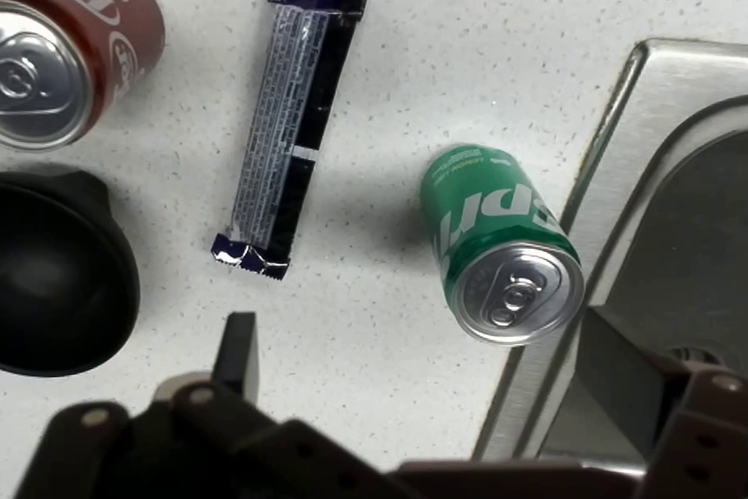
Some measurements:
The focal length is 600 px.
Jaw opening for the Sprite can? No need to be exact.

Close to 5 centimetres.

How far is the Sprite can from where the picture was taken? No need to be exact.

Close to 25 centimetres.

